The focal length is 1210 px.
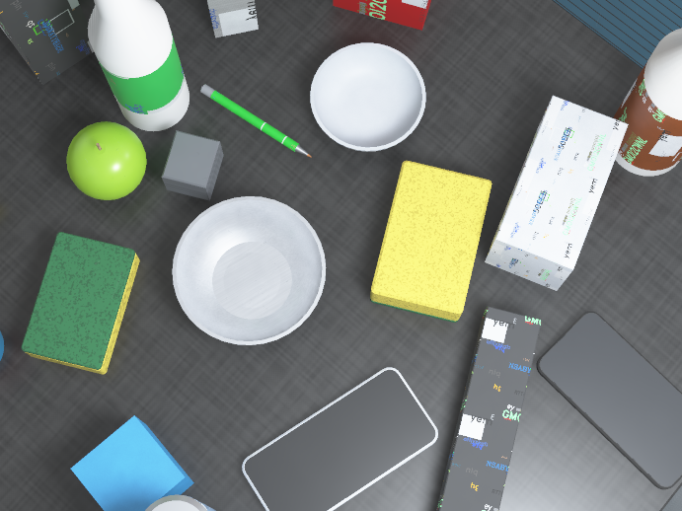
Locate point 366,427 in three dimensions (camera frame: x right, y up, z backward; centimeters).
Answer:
(2.0, -13.6, -95.6)

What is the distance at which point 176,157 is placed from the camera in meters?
0.981

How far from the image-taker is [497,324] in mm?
949

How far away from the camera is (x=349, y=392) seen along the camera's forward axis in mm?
963

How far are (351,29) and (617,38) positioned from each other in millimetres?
1045

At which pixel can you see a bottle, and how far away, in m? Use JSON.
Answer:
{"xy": [134, 46], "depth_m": 0.879}

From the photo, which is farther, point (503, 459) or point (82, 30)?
point (82, 30)

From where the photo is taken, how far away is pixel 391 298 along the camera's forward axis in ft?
3.140

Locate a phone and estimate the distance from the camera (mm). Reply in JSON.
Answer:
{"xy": [340, 451], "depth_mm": 951}

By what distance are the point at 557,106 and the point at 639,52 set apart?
3.580ft

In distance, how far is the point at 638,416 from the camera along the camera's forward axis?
3.146 feet

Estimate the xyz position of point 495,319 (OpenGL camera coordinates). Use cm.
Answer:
(12.2, -5.0, -95.0)

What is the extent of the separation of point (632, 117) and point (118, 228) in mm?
425

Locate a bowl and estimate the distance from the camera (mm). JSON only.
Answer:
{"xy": [249, 270], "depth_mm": 992}

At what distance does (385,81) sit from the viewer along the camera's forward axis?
3.392 ft

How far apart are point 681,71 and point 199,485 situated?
0.479m

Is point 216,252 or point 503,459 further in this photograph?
point 216,252

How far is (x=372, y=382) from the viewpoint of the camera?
0.965 m

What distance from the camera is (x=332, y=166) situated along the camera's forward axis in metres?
1.019

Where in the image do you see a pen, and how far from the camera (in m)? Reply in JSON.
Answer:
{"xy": [253, 119], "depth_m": 1.021}
